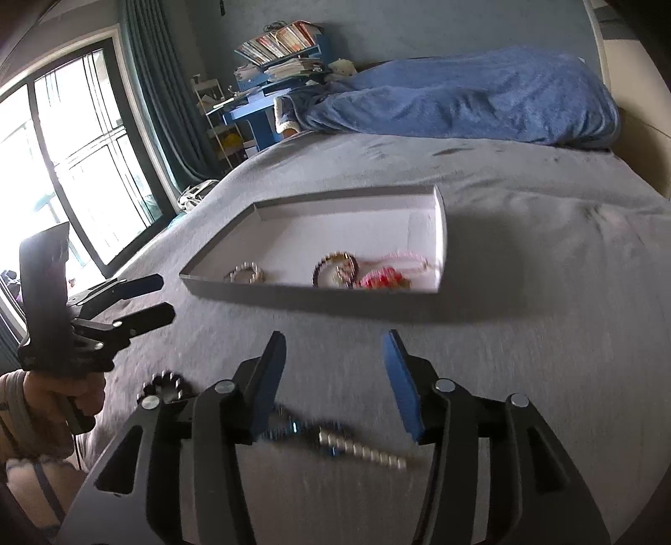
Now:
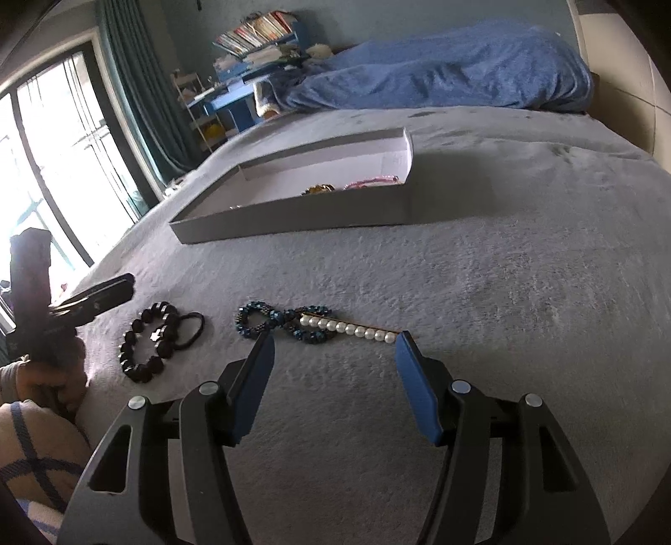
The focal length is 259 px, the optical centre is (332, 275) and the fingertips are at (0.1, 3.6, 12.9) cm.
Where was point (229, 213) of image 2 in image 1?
[243, 286]
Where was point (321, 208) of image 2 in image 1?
[344, 301]
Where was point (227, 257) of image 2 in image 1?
[241, 330]
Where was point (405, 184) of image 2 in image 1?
[438, 291]
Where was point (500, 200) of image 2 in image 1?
[532, 295]
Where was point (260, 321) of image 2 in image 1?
[278, 425]
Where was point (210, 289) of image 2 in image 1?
[224, 369]
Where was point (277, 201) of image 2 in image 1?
[296, 286]
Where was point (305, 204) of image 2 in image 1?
[327, 295]
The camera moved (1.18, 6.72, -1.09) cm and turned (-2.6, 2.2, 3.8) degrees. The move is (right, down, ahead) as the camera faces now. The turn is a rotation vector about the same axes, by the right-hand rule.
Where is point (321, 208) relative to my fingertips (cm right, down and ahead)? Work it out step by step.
Match in image 1: (344, 301)
Lens distortion: small
Without the rotation = (344, 301) rotated by (2.6, -2.2, -3.8) degrees = (335, 289)
Shift in y = 289 − 208 = 81 px
Pixels from centre = 289 − 275 = 14 px
Depth = (focal length × move down − pixels from centre × move ahead) / shift = (259 × 6.72 − 14 × (-1.09)) / 81 = (1740.48 − (-15.26)) / 81 = 1755.74 / 81 = 21.7 cm
Right of the camera ≈ -0.9 cm
Down from the camera ≈ -5.8 cm
Offset = (right, down, depth) − fingertips = (-0.9, -5.8, 21.7) − (0.1, 3.6, 12.9) = (-1.0, -9.4, 8.8) cm
Would closing now pinch that exact spot? no
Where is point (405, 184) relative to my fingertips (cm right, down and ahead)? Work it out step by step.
Match in image 1: (438, 291)
Lens distortion: too large to triangulate
Depth by eye ≈ 18.2 cm
Right of the camera ≈ 5.6 cm
Down from the camera ≈ -6.9 cm
Offset = (right, down, depth) − fingertips = (5.6, -6.9, 18.2) − (0.1, 3.6, 12.9) = (5.5, -10.5, 5.3) cm
Would closing now pinch that exact spot? no
